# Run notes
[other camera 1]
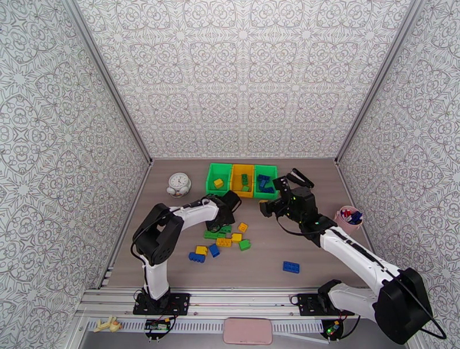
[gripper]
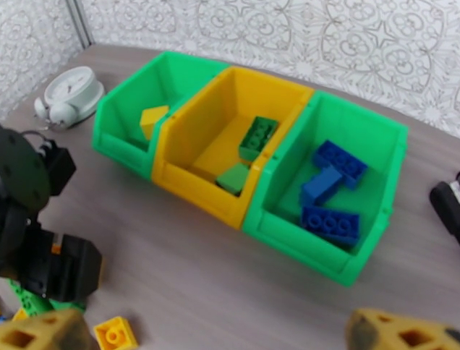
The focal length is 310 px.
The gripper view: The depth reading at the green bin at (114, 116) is 39.1 cm.
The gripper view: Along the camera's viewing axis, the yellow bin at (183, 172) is 32.0 cm out.
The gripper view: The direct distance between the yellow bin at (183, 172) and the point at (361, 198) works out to 20.6 cm.
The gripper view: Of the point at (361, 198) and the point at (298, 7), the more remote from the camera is the point at (298, 7).
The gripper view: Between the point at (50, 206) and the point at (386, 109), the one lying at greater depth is the point at (386, 109).
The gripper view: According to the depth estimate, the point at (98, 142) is 37.9 cm from the camera.
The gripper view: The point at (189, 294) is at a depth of 28.5 cm.
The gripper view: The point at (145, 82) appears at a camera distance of 41.6 cm.
